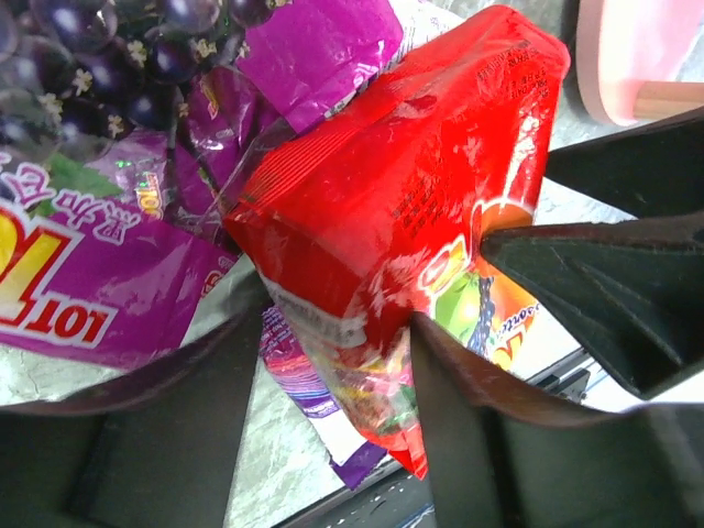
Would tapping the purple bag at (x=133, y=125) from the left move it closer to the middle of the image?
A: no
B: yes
B: yes
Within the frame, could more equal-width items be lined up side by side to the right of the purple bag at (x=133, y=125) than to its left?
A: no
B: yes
B: yes
